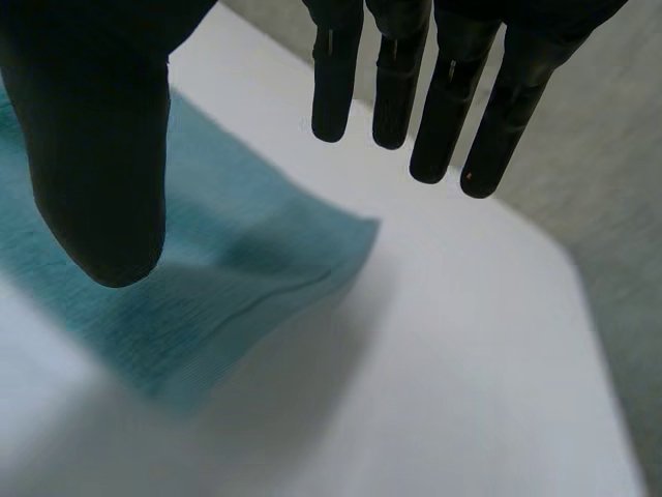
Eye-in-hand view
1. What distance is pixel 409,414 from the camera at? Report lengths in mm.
240 millimetres
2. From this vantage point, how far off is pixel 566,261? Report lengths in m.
0.587 metres
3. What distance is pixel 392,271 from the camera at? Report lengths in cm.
33.7 centimetres
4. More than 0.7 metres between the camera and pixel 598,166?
no
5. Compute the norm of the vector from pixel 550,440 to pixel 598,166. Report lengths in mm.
398 millimetres
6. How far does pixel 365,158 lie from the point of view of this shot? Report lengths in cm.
47.7 centimetres
